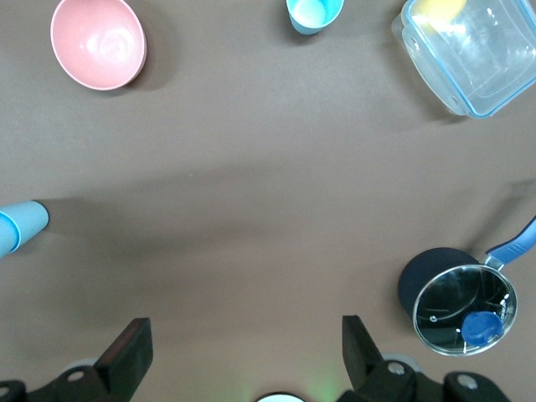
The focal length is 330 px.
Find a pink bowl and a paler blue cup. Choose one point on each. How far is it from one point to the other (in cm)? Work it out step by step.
Pink bowl: pixel (97, 38), depth ≈ 49.9 cm
Paler blue cup: pixel (311, 16), depth ≈ 49.3 cm
Difference in the image plane ≈ 33.4 cm
Depth difference = 49.9 − 49.3 = 0.6 cm
Total distance = √(difference in the image plane² + depth difference²) = √(33.4² + 0.6²) = 33.4 cm
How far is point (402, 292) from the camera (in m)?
0.594
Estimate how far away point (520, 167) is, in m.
0.553
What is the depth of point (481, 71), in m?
0.480
